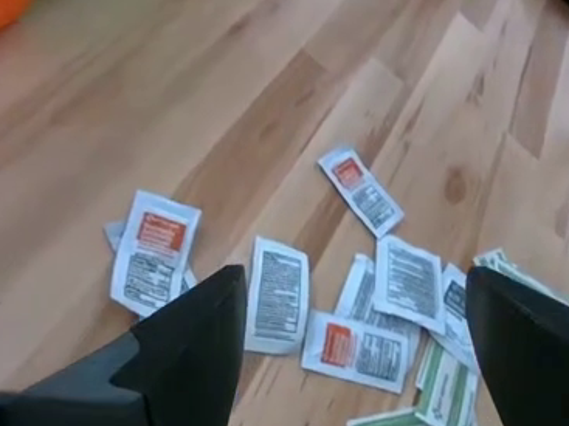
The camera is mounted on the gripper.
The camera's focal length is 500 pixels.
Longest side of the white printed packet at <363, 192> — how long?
2.5 in

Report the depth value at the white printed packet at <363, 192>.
13.0 in

